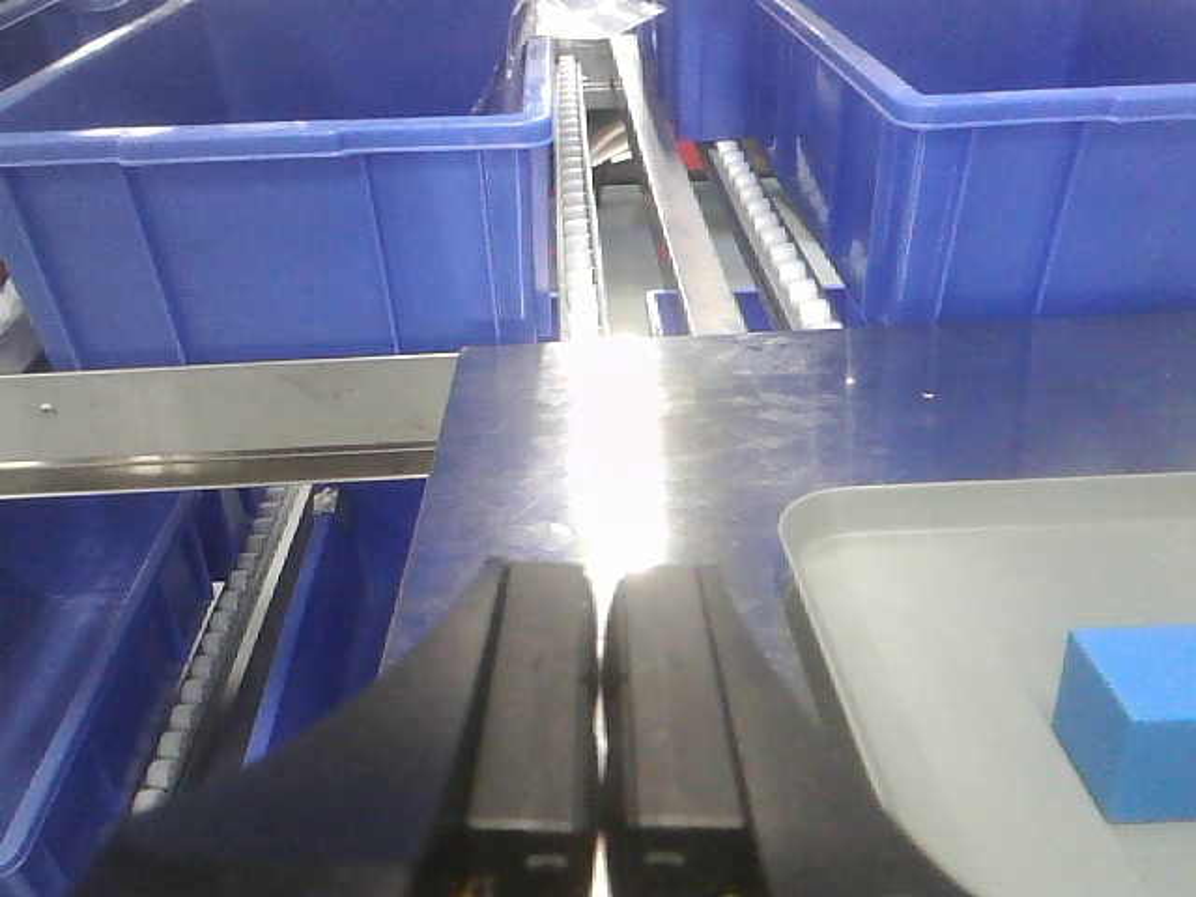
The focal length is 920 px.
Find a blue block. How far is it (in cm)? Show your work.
Pixel: (1133, 722)
Opposite edges: (1124, 628), (1124, 823)
Span in pixels = 823 − 628 = 195 px
Actual span ≈ 4.6 cm
Depth = focal length × actual span / span in pixels = 920 × 4.6 / 195 = 21.7 cm
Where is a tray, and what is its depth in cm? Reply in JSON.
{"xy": [937, 598], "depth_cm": 33.8}
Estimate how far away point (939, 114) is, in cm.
49.4
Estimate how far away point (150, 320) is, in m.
0.580
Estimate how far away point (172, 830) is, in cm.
6.3
